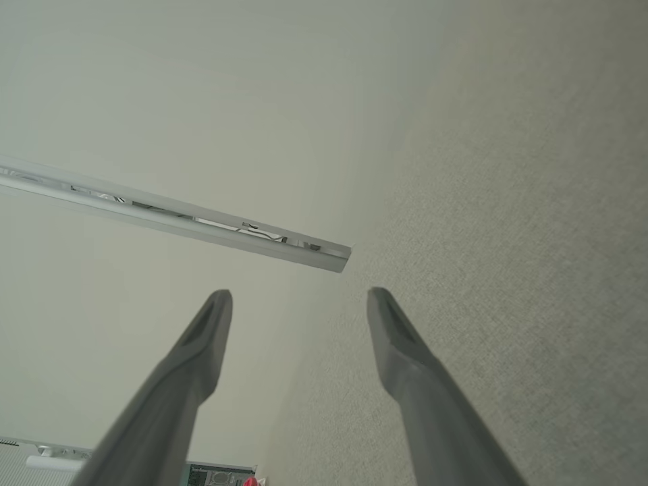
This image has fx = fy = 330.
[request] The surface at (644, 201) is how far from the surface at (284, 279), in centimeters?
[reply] 71.5
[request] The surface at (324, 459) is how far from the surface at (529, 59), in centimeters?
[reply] 35.4
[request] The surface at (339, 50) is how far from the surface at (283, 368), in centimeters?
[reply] 80.4
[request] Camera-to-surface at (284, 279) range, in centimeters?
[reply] 80.3
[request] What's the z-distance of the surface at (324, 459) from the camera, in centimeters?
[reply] 30.9
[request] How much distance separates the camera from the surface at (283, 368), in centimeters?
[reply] 96.1
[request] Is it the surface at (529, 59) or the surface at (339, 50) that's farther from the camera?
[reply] surface at (339, 50)
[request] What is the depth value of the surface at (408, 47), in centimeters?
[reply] 60.0
